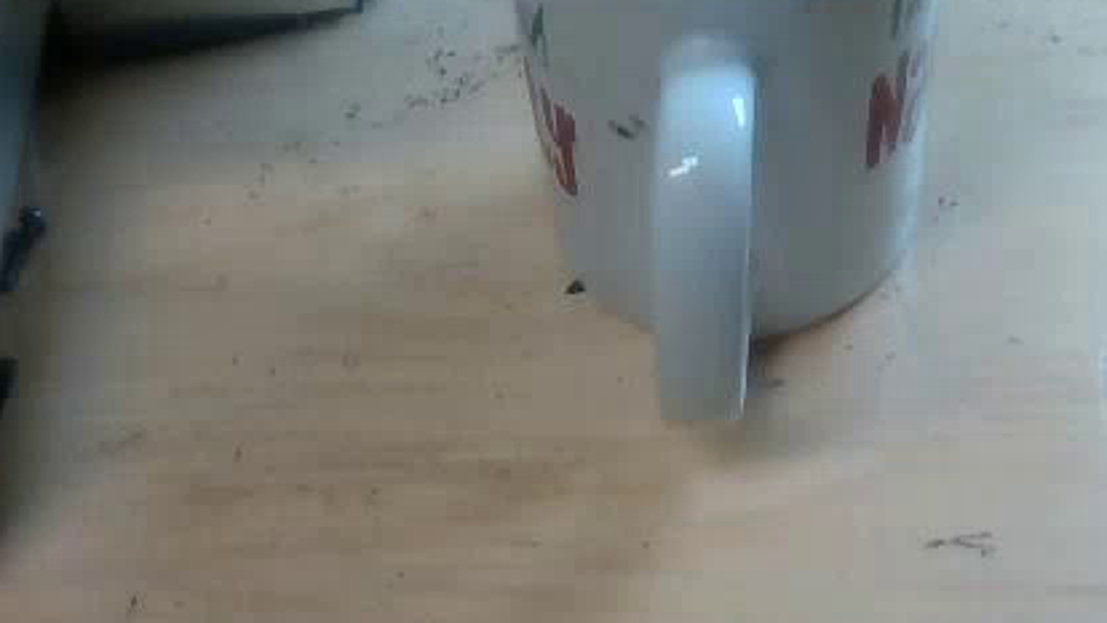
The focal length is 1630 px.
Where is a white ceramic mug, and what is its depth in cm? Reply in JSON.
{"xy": [723, 1], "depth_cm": 27.2}
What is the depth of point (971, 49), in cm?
38.5
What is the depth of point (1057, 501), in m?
0.312
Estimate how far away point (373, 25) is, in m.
0.426
